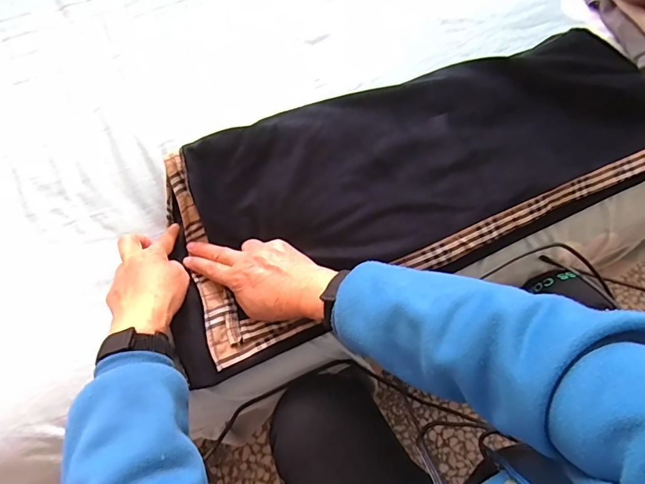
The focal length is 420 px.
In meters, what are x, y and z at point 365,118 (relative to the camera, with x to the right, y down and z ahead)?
(0.051, -0.145, 0.487)

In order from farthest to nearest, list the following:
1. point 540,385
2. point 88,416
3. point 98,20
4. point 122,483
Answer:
point 98,20, point 88,416, point 122,483, point 540,385

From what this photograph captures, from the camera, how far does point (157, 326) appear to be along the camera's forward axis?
404 millimetres

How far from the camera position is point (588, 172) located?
1.586 ft

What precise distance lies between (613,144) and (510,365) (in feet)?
1.234

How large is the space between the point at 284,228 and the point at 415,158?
0.171 m

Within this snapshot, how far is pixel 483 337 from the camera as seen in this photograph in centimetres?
29.7

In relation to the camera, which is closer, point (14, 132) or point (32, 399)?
point (32, 399)

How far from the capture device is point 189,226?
509mm

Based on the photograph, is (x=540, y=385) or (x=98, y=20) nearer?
(x=540, y=385)

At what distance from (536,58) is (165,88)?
1.572 feet

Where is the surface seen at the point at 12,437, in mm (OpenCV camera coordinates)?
(-314, 199, 455)

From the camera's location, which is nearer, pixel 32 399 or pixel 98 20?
pixel 32 399

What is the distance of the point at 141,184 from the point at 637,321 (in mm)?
527

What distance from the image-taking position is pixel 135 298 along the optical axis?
42.5 cm

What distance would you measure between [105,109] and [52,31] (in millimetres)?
174

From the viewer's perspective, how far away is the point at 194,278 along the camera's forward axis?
49.6cm

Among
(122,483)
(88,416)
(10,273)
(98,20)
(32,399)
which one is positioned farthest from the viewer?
(98,20)

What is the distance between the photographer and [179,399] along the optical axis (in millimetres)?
369

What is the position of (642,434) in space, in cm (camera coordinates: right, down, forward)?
(16.6, 10.0, 20.2)

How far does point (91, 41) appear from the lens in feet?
2.029

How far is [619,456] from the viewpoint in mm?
216

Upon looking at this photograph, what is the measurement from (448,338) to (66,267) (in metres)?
0.432
